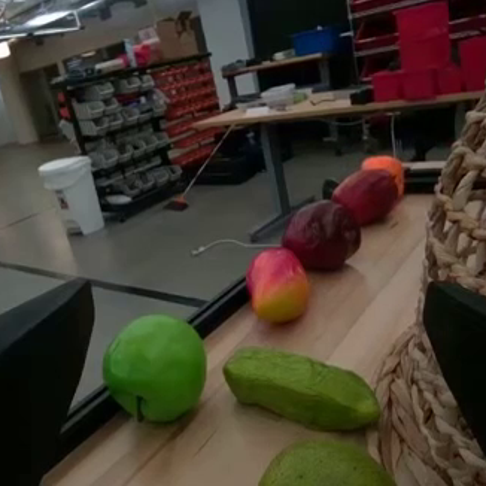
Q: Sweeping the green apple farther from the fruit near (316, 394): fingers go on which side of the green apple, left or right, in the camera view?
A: Right.
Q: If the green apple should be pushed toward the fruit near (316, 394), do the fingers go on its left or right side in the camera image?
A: Left.
